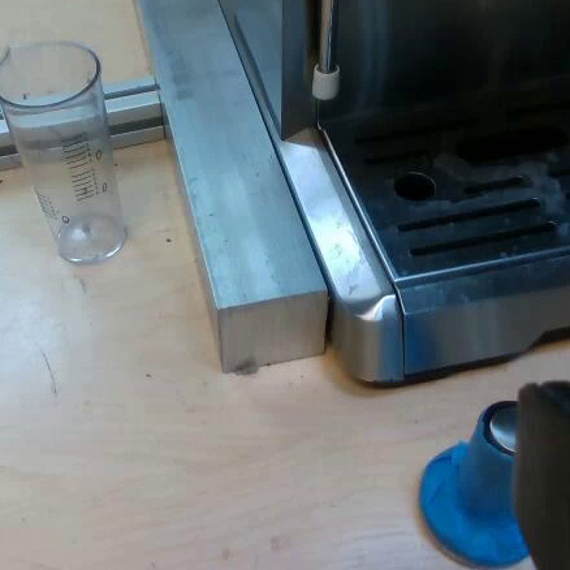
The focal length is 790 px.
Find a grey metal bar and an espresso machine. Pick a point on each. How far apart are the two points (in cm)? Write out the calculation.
Grey metal bar: at (237, 206), depth ≈ 39.2 cm
Espresso machine: at (478, 219), depth ≈ 36.2 cm
Difference in the image plane ≈ 10.7 cm
Depth difference = 39.2 - 36.2 = 3.0 cm
Total distance = √(difference in the image plane² + depth difference²) = √(10.7² + 3.0²) = 11.1 cm
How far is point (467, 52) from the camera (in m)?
0.400
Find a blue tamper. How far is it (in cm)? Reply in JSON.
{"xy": [471, 508], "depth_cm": 30.9}
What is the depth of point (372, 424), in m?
0.364
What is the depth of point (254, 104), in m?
0.443
